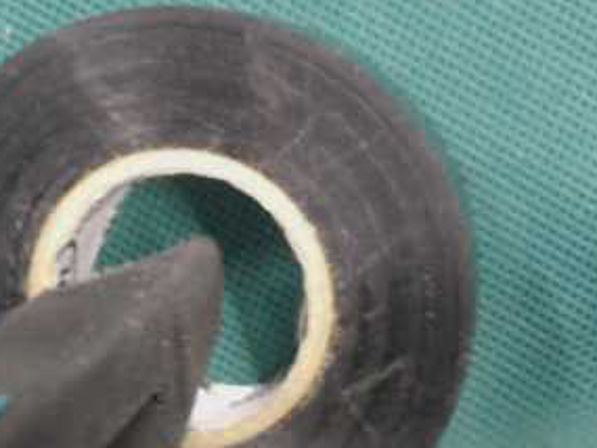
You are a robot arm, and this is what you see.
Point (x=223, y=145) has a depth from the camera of 16 centimetres.
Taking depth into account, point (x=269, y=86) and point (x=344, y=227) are 2 centimetres apart.
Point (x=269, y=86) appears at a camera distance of 16 centimetres.
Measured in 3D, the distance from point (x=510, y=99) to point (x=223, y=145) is 4 centimetres.
